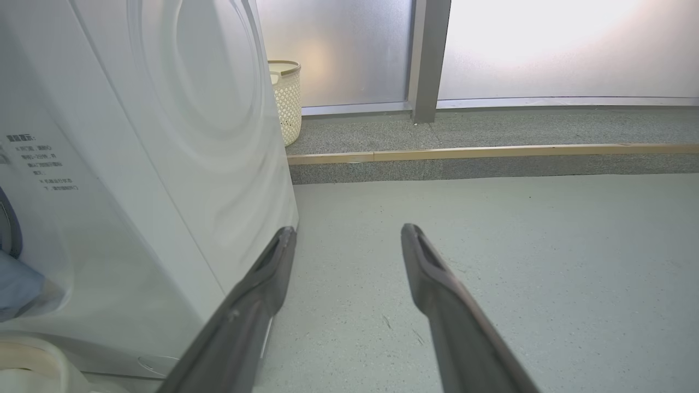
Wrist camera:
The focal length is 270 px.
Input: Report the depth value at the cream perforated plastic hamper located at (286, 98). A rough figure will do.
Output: 889 mm
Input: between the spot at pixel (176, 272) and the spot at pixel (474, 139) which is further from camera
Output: the spot at pixel (474, 139)
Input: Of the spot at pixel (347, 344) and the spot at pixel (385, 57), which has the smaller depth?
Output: the spot at pixel (347, 344)
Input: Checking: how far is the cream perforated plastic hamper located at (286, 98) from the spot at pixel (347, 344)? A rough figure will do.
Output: 745 mm
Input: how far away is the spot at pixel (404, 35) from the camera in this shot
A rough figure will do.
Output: 1006 mm
